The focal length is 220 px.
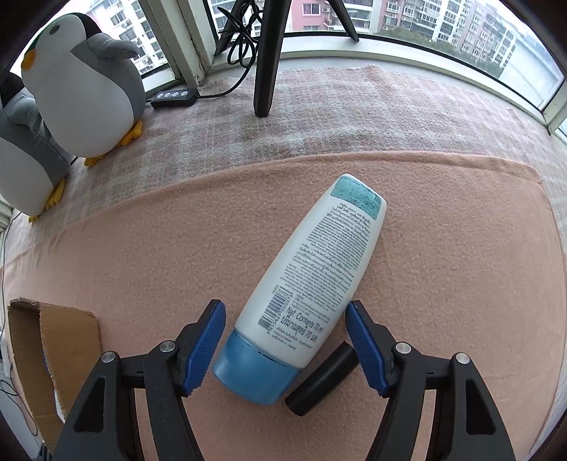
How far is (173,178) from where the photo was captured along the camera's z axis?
0.527ft

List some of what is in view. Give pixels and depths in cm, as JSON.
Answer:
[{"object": "black cylinder", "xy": [321, 378], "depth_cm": 10.2}, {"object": "lotion bottle", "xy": [312, 287], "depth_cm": 10.1}]

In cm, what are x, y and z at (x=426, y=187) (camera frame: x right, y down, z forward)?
(11.0, -4.6, 14.1)

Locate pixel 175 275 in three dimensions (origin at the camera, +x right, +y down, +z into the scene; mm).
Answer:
(-76, 20, 138)

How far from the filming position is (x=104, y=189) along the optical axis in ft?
0.555

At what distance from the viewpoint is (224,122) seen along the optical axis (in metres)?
0.174

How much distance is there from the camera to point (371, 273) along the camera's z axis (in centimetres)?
12.9

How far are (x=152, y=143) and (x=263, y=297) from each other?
0.195 meters

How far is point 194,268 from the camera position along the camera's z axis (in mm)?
138

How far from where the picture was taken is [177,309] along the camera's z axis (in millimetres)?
131

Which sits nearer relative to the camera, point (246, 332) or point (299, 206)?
point (246, 332)

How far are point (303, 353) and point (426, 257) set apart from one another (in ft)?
0.340

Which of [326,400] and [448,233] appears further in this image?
[448,233]

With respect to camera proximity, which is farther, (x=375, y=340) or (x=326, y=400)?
(x=326, y=400)

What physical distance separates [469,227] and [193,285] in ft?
0.701

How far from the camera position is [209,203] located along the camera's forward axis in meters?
0.149

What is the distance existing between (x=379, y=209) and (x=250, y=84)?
0.190m

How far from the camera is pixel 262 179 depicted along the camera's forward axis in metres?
0.150
